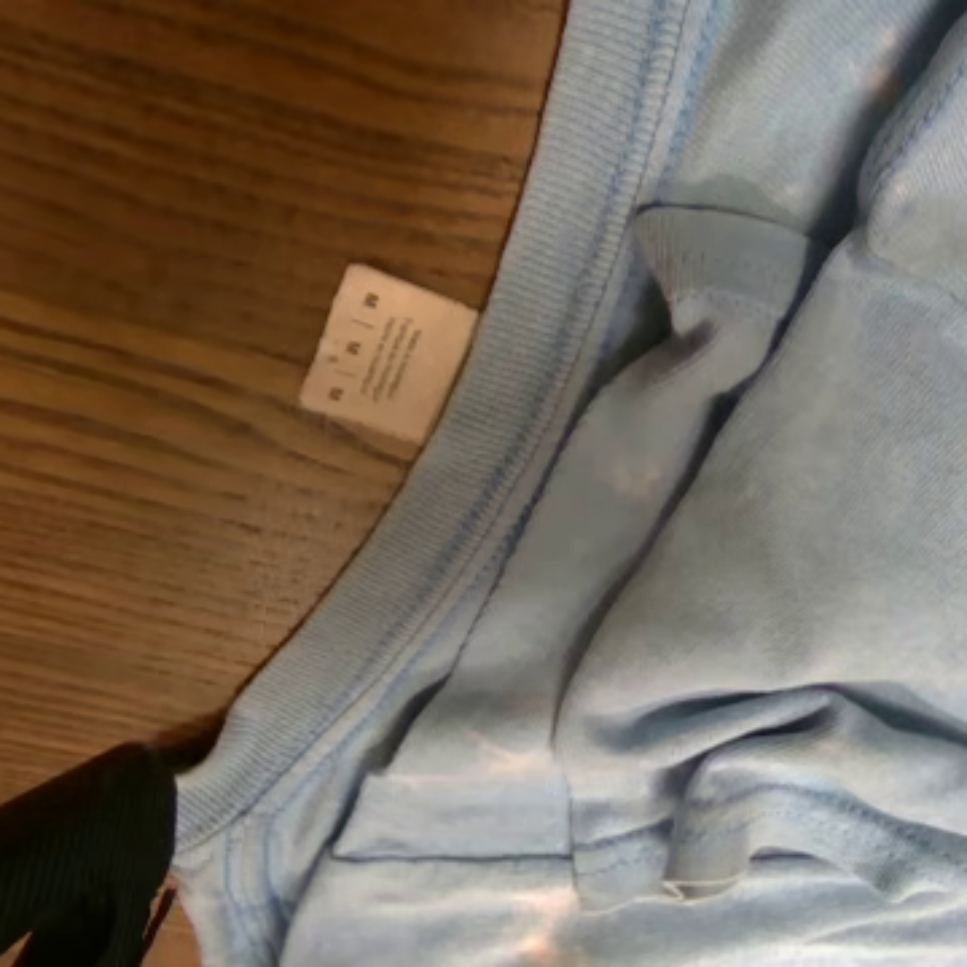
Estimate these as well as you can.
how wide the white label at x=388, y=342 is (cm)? 2.3 cm.
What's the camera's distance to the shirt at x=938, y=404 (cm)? 13.8 cm.
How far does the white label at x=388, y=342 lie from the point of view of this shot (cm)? 14.6 cm.
